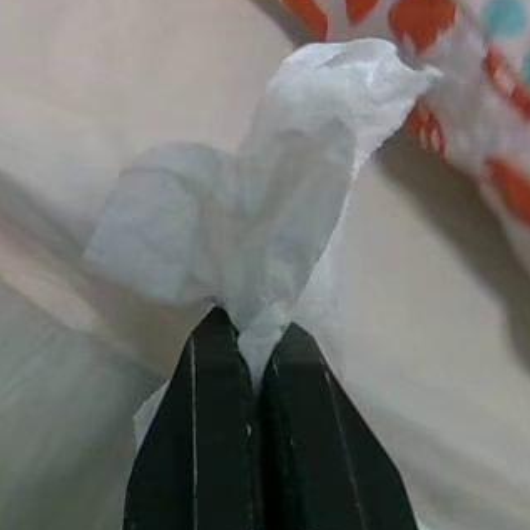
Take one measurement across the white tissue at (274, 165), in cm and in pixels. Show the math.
Physical size ≈ 5.0 cm
Edge pixels: (181, 304), (360, 41)
Apparent size = √((360 − 181)² + (304 − 41)²) = 318 px
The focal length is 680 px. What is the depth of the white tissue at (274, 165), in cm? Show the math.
Distance from the camera = focal length × physical size / apparent size = 680 × 5.0 / 318 = 10.7 cm
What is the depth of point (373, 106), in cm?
9.7
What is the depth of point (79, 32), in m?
0.339
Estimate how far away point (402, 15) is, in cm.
22.0
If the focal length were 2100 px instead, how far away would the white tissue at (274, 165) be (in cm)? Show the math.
Distance from the camera = focal length × physical size / apparent size = 2100 × 5.0 / 318 = 33.0 cm
